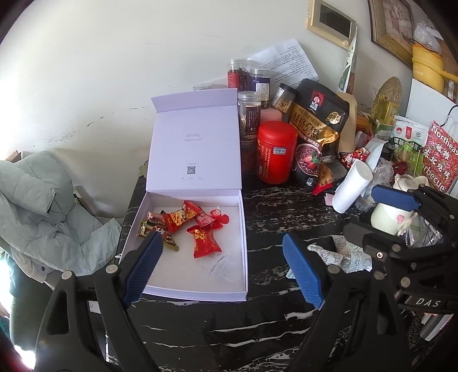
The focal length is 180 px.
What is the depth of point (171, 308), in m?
0.244
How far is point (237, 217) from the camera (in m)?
0.398
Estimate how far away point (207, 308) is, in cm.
24.7
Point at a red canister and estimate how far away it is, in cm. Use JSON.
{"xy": [277, 137], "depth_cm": 38.8}
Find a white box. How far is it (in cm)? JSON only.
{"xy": [196, 127], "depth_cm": 42.4}
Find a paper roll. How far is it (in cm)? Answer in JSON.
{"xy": [358, 177], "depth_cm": 29.8}
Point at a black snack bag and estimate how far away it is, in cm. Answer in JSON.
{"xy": [318, 115], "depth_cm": 36.8}
